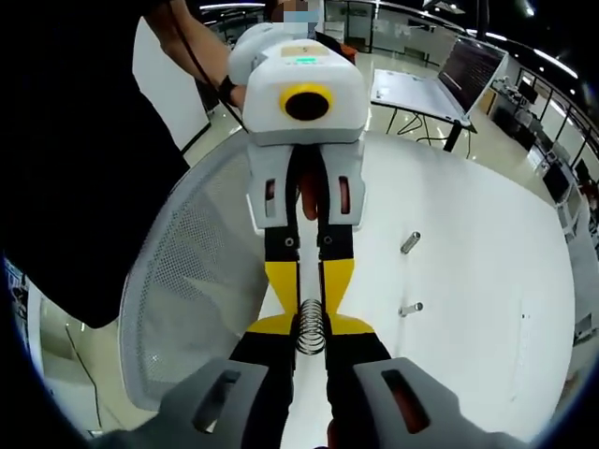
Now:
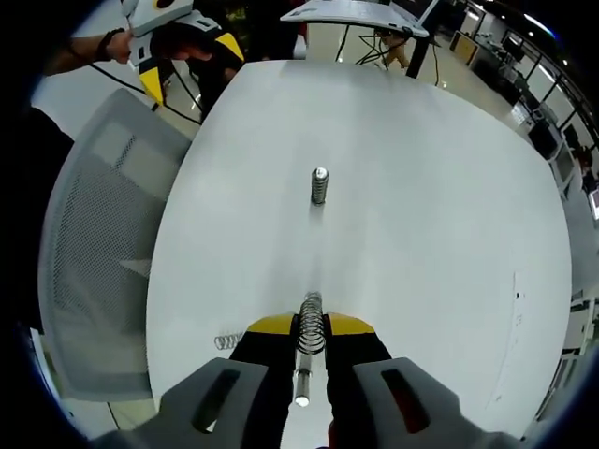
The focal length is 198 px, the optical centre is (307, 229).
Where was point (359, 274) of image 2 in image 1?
[428, 296]
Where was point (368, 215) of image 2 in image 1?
[431, 260]
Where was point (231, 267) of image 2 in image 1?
[349, 291]
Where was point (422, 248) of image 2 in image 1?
[461, 281]
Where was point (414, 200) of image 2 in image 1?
[456, 251]
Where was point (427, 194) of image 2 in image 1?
[463, 246]
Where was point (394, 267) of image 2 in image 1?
[446, 292]
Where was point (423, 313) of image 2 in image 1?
[462, 322]
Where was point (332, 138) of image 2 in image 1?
[408, 206]
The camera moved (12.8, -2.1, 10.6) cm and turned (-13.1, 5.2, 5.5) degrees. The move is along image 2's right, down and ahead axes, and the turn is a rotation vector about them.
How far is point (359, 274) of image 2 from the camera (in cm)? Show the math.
Same point in image 1: (428, 296)
Lens distortion: too large to triangulate
Estimated depth ≈ 20.2 cm
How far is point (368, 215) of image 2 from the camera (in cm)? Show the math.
Same point in image 1: (431, 260)
Lens distortion: too large to triangulate
Estimated depth ≈ 22.1 cm
